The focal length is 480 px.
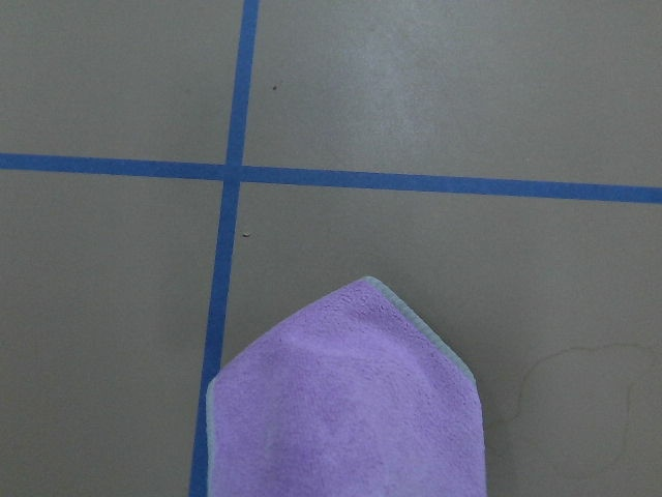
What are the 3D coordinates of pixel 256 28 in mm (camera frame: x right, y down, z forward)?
(-49, -140, 307)

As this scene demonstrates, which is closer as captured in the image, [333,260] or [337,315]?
[337,315]

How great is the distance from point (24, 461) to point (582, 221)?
1.137ft

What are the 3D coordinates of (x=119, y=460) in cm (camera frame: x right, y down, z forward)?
(-11.7, 11.7, 26.2)

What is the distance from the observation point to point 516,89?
29.9cm

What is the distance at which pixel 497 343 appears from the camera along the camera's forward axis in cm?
27.2

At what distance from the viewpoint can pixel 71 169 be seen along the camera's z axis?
29.2 centimetres

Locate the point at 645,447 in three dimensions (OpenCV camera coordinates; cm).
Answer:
(17.3, 11.1, 26.2)

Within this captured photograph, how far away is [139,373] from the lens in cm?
27.0

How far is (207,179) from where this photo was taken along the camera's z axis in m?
0.290

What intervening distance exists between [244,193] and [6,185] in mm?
145

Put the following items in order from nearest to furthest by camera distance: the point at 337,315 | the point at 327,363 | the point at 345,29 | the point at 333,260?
the point at 327,363, the point at 337,315, the point at 333,260, the point at 345,29

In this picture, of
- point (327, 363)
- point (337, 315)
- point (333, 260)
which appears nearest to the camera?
point (327, 363)

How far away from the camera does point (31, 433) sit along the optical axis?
265 mm

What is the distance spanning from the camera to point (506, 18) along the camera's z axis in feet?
1.009

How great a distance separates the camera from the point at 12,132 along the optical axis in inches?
11.66

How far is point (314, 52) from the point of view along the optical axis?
0.304 meters

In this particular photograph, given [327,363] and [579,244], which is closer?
[327,363]

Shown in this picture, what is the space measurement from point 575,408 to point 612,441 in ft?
0.086

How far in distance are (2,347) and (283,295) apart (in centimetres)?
16.4

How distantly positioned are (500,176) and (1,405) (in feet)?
1.040

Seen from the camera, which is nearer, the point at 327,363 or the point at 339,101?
the point at 327,363

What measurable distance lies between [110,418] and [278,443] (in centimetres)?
11.7
